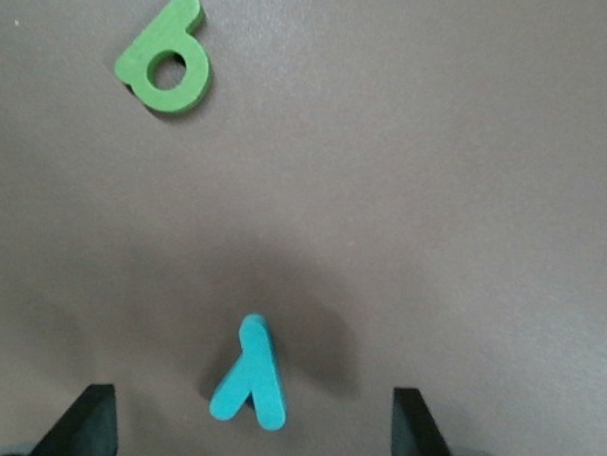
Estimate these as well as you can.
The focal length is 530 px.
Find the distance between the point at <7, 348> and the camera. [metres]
0.166

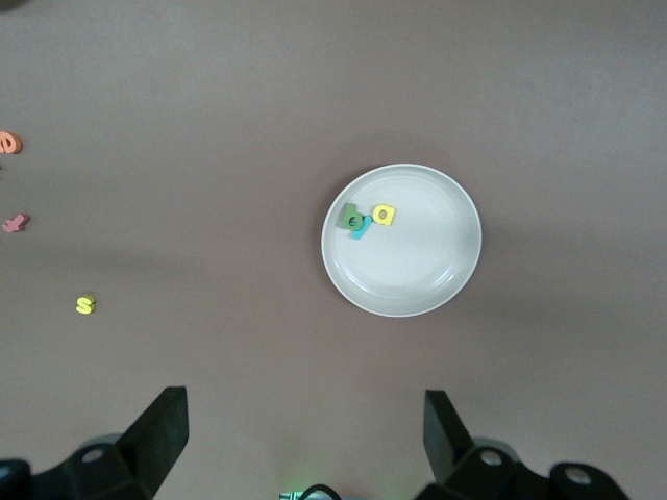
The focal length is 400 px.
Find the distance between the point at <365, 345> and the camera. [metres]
0.569

